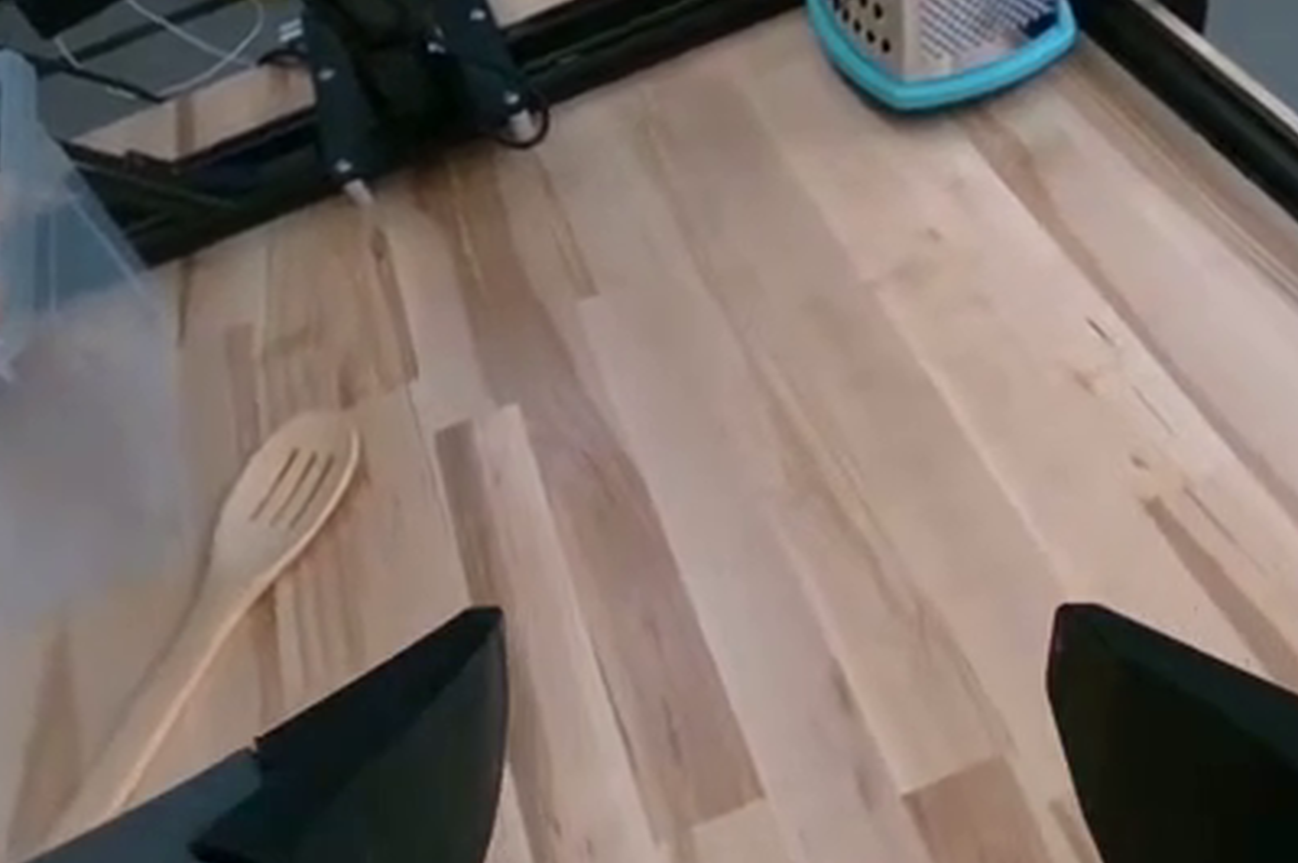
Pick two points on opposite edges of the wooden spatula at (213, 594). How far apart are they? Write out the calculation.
Real size ≈ 19.7 cm
Edge pixels: (82, 779), (338, 419)
Size in the image = √((338 − 82)² + (779 − 419)²) = 442 px
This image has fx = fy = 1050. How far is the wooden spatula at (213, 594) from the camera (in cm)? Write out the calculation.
Distance = focal length × real size / size in the image = 1050 × 19.7 / 442 = 46.8 cm
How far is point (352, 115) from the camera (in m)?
0.644
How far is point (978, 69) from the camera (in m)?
0.555
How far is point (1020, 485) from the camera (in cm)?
43.0
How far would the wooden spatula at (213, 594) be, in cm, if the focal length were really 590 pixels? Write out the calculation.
Distance = focal length × real size / size in the image = 590 × 19.7 / 442 = 26.3 cm
